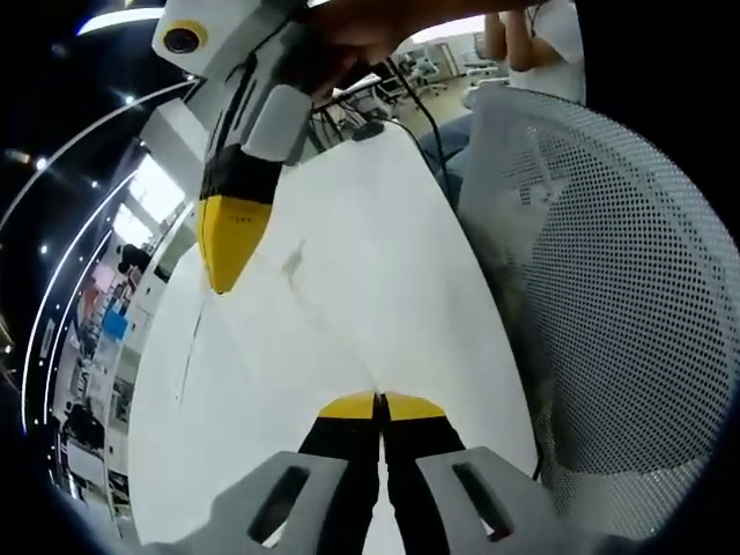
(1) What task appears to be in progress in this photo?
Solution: Handling a thin, pale strand
(2) Measure the straight-line distance from the spot at pixel x=436, y=215 to the white table near x=393, y=231.
Solution: 2.5 inches or so.
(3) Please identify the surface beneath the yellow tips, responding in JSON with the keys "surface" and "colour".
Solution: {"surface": "table", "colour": "white"}
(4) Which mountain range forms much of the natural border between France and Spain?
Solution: The Pyrenees form much of the natural border between France and Spain.
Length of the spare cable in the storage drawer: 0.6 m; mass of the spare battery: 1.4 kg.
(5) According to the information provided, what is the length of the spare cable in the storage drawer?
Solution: The spare cable in the storage drawer is 0.6 m long.
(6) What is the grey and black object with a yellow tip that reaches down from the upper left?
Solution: A gripper
